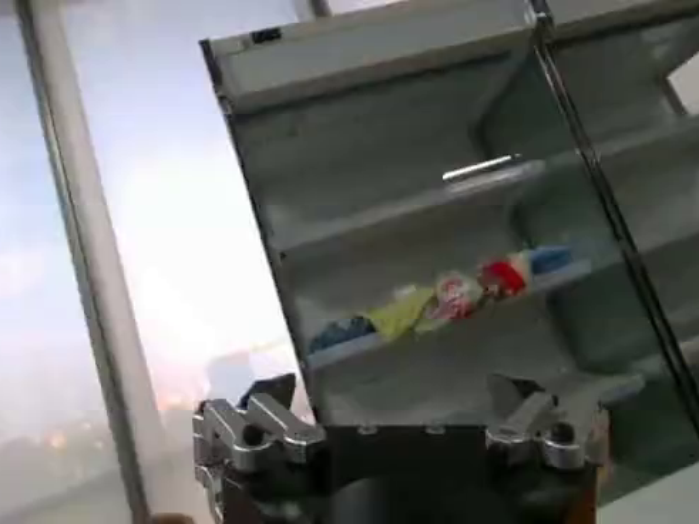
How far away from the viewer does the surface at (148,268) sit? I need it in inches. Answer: 73.3 inches
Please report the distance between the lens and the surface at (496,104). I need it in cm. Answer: 165.9 centimetres
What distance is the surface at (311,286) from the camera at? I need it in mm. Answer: 1676 millimetres
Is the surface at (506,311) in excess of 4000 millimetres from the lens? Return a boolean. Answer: false
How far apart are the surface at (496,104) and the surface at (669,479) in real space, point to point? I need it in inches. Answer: 54.0 inches
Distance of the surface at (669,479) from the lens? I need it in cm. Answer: 57.6 centimetres
